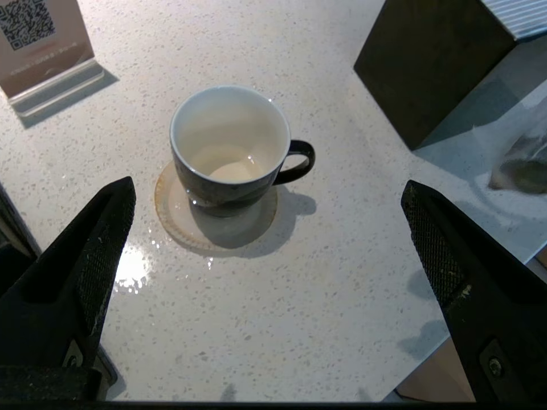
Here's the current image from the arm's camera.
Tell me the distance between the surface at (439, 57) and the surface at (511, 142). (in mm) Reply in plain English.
Taking depth into account, the surface at (439, 57) and the surface at (511, 142) are 186mm apart.
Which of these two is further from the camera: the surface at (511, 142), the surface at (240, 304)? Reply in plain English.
As for the surface at (511, 142) and the surface at (240, 304), the farther away is the surface at (511, 142).
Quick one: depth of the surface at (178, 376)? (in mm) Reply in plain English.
The depth at the surface at (178, 376) is 290mm.
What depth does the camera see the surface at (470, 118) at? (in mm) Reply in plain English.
The surface at (470, 118) sits 408mm from the camera.
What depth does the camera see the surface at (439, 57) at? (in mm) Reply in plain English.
The estimated depth of the surface at (439, 57) from the camera is 346mm.
